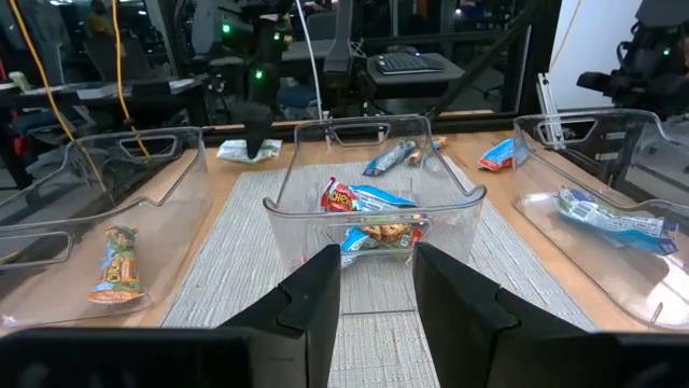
Point x=521, y=318 appears at a camera distance of 61 millimetres.
Relative to the camera, point x=271, y=260 sits at a depth of 378 millimetres.
Looking through the camera, point x=565, y=247 is about 365 millimetres away.
